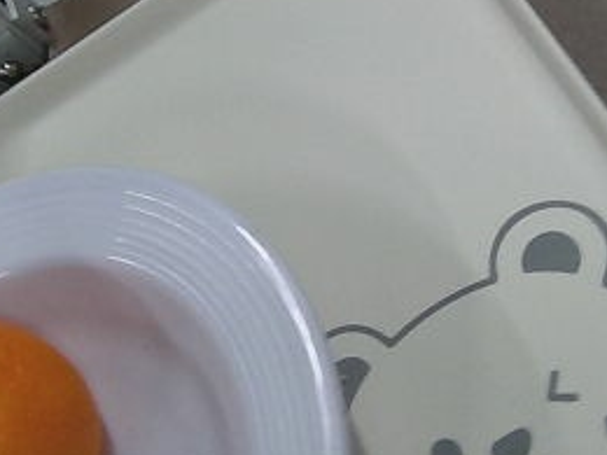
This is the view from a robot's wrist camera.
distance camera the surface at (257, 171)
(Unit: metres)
Around 0.367 metres.
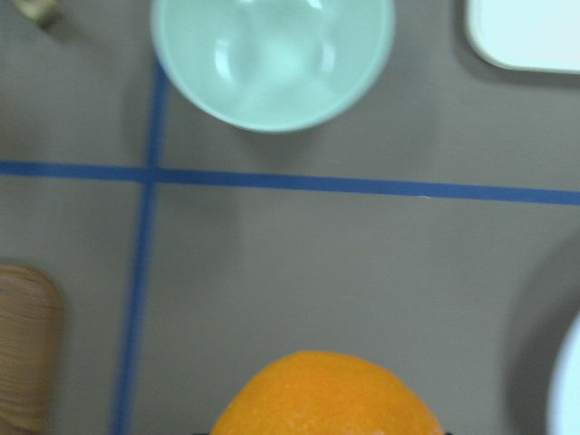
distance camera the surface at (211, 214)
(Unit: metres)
Around 0.286 metres.
